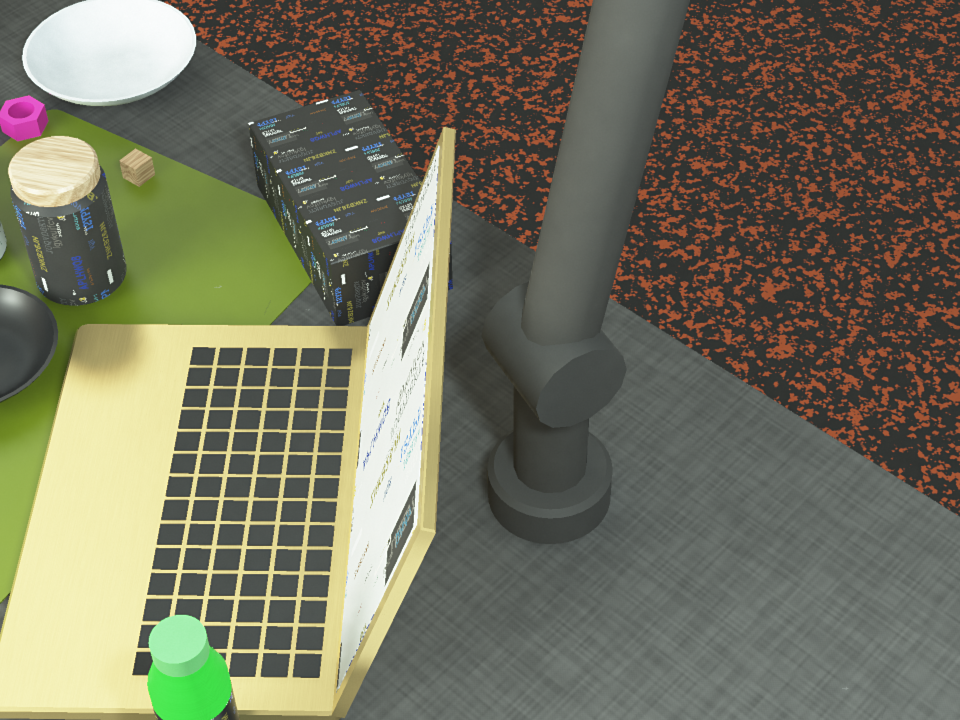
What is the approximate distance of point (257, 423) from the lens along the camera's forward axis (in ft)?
3.726

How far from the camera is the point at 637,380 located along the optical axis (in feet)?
3.859

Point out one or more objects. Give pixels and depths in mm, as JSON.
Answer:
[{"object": "bottle", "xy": [188, 674], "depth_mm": 889}, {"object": "block", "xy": [137, 167], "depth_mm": 1303}]

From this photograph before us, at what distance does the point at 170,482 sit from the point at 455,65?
1774 mm

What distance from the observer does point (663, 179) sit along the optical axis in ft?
8.486

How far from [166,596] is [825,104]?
6.219 feet

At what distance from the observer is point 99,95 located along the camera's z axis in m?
1.384

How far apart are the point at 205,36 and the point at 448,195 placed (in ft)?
6.305

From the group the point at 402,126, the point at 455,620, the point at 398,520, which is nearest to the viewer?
the point at 398,520

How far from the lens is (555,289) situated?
3.101ft

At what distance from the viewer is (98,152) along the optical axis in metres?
1.343

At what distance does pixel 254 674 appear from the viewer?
3.299 feet

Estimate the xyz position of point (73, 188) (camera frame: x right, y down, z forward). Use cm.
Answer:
(-27.4, -11.6, 115.0)

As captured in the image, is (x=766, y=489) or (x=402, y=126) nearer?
(x=766, y=489)

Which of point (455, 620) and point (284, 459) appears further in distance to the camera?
point (284, 459)

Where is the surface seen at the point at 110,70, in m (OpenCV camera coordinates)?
(-0.305, -0.239, 1.405)

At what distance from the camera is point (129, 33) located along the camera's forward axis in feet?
4.703

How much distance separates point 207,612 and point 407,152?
167.0cm
